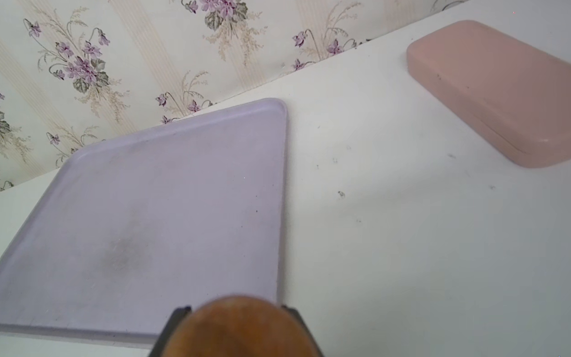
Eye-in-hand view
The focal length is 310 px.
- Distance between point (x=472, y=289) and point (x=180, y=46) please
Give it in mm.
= 410
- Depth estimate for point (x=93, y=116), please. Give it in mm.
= 462
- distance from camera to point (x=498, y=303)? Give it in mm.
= 215
